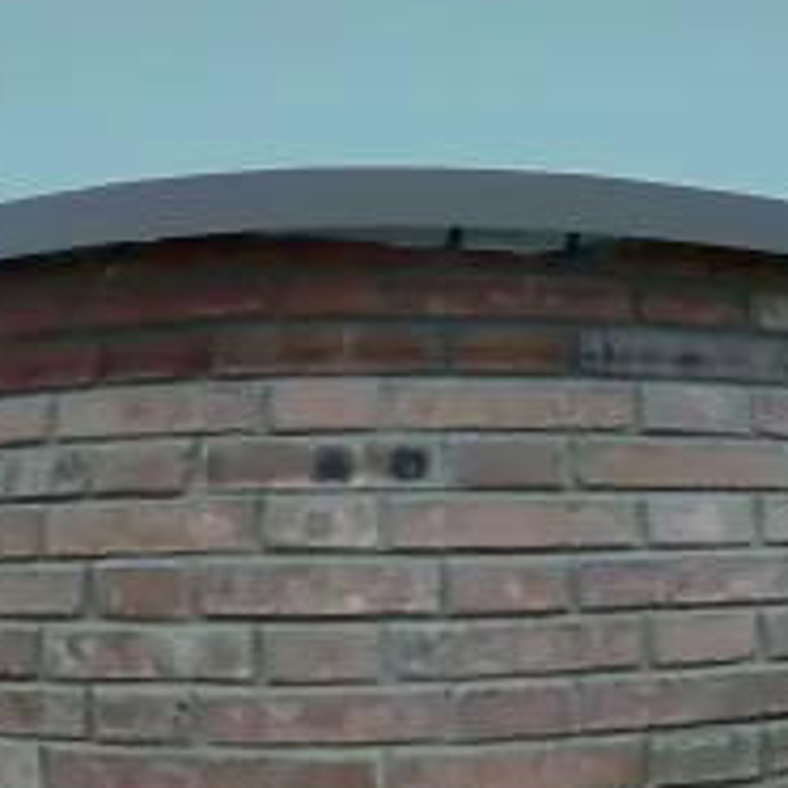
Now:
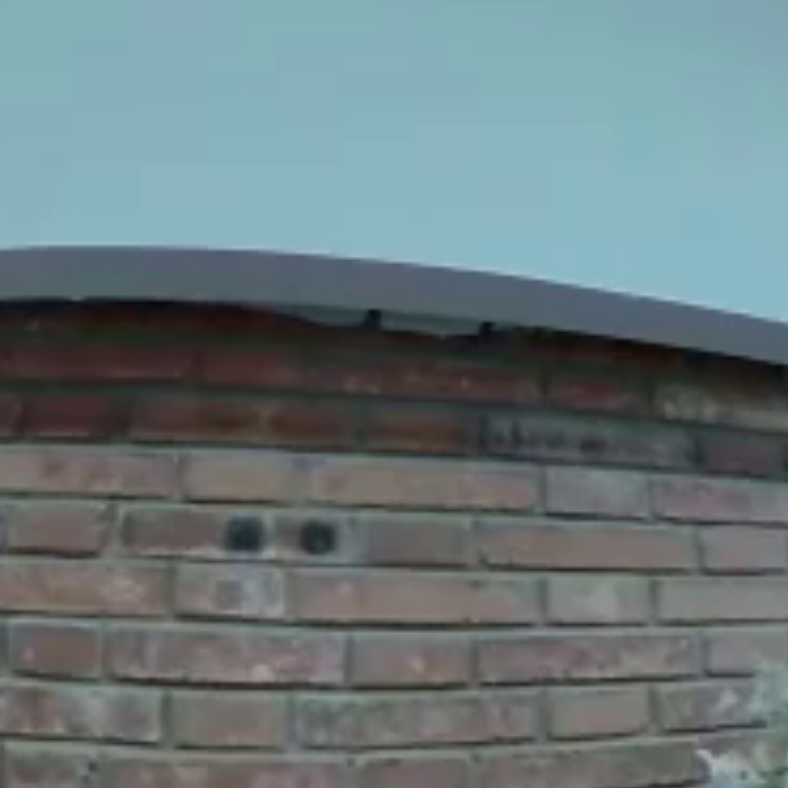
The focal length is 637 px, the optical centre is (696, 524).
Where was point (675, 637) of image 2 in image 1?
[783, 558]
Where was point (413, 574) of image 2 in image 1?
[507, 497]
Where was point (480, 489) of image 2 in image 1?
[574, 407]
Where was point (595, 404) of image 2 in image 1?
[690, 317]
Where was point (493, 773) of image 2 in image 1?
[596, 702]
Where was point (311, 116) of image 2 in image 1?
[378, 35]
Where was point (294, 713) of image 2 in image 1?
[388, 644]
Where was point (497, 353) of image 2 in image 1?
[585, 268]
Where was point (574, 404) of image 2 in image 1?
[667, 318]
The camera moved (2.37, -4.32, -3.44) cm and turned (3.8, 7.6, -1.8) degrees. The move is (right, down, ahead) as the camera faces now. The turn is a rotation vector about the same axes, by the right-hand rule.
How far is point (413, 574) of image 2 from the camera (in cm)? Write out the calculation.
In image 1: (507, 497)
Lens distortion: too large to triangulate
Depth by eye ≈ 58.6 cm
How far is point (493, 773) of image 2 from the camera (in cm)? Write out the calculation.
In image 1: (596, 702)
Lens distortion: too large to triangulate
Depth by eye ≈ 58.3 cm
